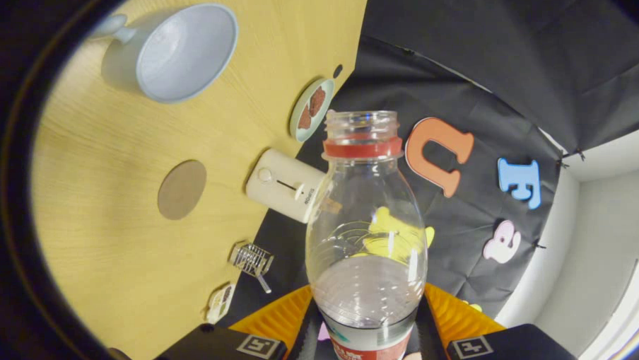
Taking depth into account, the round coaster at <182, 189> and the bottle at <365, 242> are 31.9 cm apart.
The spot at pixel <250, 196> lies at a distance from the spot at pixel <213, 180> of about 13.5 cm.
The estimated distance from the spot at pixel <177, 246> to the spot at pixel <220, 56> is 36.6 cm.
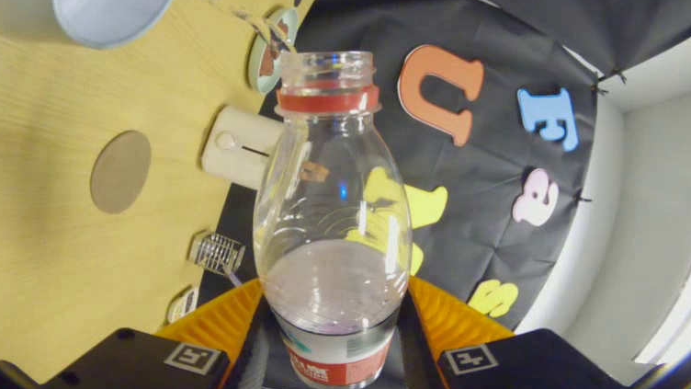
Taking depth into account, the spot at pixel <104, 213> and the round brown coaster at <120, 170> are 6.0 cm apart.
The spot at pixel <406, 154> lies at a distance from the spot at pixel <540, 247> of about 81.7 cm.
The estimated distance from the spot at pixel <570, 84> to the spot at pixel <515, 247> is 93.2 cm.
